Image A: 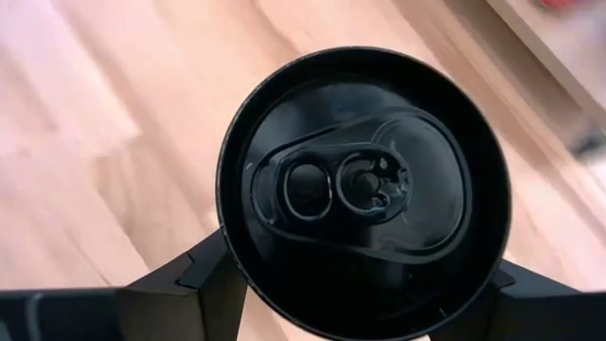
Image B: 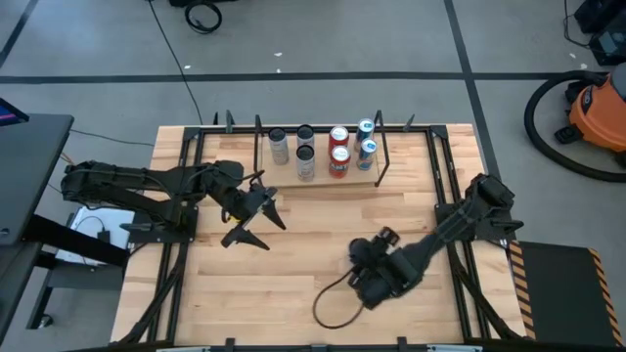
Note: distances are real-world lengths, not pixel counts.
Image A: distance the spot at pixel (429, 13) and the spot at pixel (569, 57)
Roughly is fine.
122 mm
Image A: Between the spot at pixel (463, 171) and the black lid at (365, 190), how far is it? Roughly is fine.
21 mm
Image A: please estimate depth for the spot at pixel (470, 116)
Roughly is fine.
62 mm
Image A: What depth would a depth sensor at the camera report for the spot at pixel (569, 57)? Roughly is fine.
250 mm
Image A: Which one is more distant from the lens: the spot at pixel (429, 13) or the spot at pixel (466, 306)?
the spot at pixel (429, 13)
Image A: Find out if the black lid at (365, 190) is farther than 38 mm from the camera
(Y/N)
Y
